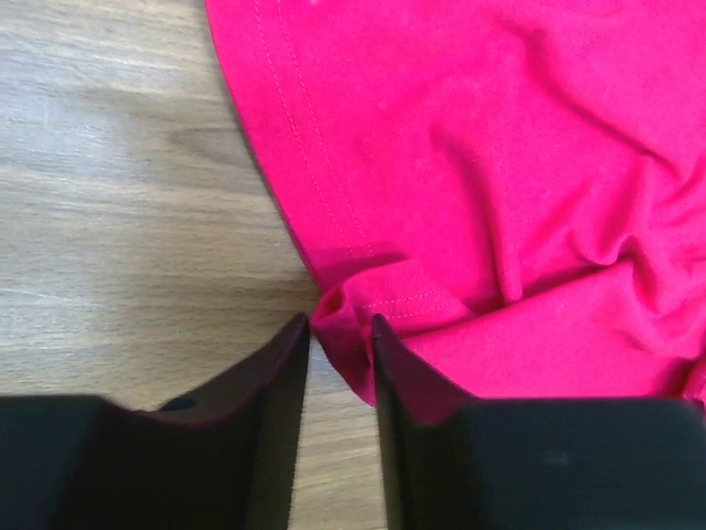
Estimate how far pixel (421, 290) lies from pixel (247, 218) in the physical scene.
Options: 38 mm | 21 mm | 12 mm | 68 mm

68 mm

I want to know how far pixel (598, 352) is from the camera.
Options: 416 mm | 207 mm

207 mm

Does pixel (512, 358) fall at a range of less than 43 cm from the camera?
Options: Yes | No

Yes

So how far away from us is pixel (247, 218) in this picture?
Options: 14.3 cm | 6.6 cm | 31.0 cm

14.3 cm

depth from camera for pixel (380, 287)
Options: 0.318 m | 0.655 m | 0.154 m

0.154 m

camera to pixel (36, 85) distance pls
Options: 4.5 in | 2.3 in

4.5 in

